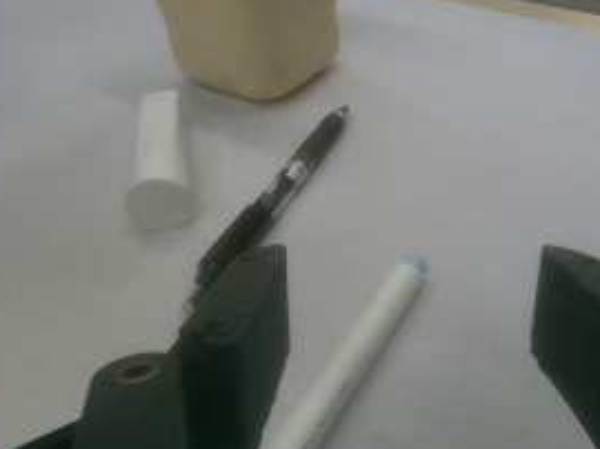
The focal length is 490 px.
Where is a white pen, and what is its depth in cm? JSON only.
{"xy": [343, 381], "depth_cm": 15.1}
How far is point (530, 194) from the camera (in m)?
0.226
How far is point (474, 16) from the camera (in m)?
0.383
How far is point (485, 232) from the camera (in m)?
0.209
